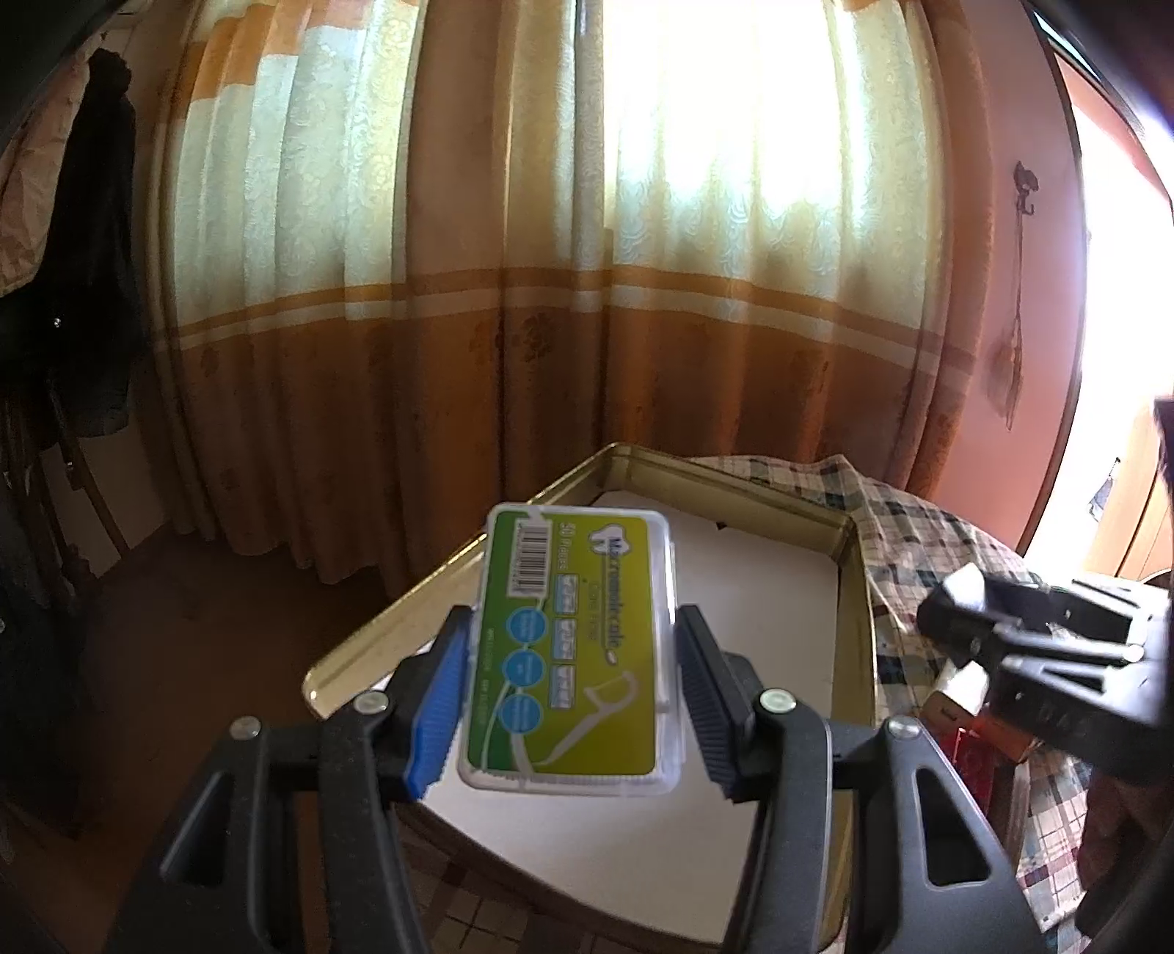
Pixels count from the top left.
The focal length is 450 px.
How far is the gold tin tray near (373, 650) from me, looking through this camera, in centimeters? 16.5 centimeters.
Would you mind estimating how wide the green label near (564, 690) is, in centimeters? 4.2 centimeters.
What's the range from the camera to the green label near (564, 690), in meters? 0.096 meters.
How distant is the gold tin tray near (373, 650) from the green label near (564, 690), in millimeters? 108 millimeters.
